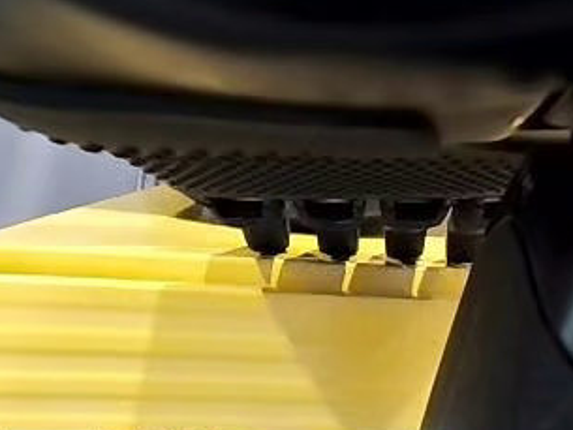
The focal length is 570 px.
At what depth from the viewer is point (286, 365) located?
0.16 metres

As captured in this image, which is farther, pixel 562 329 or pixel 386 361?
pixel 386 361

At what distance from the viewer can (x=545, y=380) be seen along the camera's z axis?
2.17 inches

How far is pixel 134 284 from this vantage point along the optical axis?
17.4 cm

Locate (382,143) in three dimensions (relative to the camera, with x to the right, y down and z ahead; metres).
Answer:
(0.011, -0.008, 0.066)

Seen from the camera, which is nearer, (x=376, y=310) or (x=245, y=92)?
(x=245, y=92)

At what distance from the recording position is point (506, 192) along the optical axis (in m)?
0.07

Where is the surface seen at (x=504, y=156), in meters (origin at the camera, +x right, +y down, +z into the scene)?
(0.028, -0.008, 0.073)

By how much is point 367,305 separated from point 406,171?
6.7 centimetres

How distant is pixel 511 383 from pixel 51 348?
0.15 meters

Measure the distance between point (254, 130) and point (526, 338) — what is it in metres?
0.04

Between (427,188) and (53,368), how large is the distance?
14.1 cm

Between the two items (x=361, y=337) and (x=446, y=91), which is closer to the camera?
(x=446, y=91)

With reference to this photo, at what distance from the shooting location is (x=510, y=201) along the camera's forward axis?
2.70 inches

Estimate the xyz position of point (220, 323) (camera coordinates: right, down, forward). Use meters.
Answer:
(-0.019, 0.031, 0.164)

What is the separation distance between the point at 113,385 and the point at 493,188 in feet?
0.45

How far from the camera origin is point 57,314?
17.7cm

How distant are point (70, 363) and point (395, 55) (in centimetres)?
15.8

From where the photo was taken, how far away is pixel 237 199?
0.346 feet

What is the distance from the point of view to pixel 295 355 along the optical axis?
15.4 cm

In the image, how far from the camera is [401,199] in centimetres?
9.5
